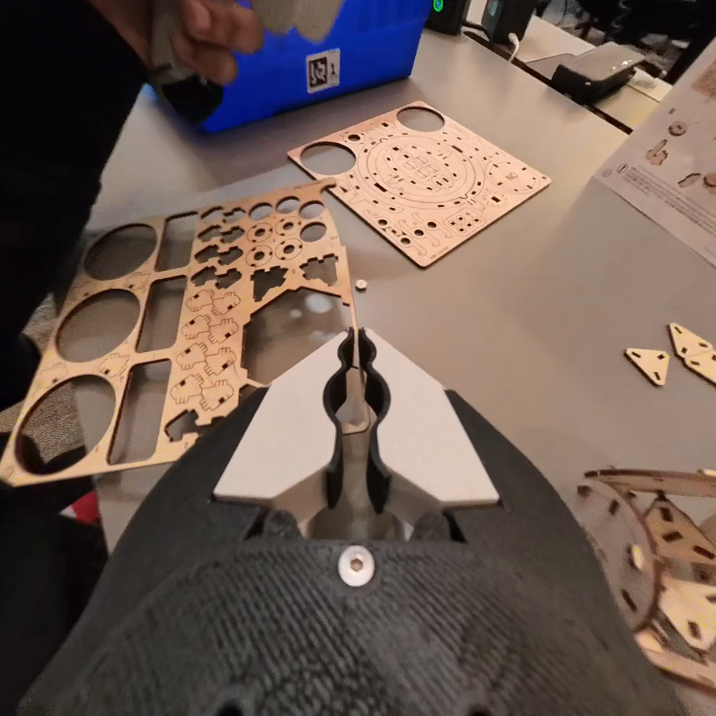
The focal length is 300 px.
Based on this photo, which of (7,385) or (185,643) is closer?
(185,643)

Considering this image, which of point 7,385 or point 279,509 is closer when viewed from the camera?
point 279,509

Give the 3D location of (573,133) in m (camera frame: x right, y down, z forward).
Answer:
(0.245, -0.255, 0.341)

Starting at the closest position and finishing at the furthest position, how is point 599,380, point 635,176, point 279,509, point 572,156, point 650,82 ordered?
point 279,509
point 599,380
point 635,176
point 572,156
point 650,82

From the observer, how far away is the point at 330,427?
0.264 feet

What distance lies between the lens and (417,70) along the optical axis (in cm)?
38.8

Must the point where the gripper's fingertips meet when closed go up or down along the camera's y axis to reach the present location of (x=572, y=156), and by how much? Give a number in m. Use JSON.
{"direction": "up", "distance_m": 0.199}

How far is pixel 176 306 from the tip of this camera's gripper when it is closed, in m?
0.133

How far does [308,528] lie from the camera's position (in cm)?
14.8

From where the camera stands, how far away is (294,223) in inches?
8.38

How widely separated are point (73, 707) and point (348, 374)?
157mm

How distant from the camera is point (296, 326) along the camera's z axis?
20.2 centimetres

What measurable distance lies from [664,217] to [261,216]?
35.7 cm

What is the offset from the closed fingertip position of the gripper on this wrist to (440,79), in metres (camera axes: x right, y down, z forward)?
(0.104, -0.337, 0.227)

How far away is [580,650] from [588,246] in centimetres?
30.4

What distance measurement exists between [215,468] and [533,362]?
201mm

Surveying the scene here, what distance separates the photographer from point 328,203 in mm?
259

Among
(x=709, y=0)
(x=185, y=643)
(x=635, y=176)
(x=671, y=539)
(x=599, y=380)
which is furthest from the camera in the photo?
(x=709, y=0)

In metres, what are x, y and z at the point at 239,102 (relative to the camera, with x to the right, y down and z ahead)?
(-0.113, -0.242, 0.285)

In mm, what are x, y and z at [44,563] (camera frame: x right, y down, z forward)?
(-142, 93, 136)

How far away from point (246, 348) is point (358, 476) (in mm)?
104

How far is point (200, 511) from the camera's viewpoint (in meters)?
0.062

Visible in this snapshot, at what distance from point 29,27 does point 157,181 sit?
0.128 metres

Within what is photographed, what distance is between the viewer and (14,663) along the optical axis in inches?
4.37

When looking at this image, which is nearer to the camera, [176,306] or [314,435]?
[314,435]

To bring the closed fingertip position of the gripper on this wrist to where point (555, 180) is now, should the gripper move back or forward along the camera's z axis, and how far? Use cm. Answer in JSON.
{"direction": "forward", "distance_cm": 14.5}

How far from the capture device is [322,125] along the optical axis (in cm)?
31.2
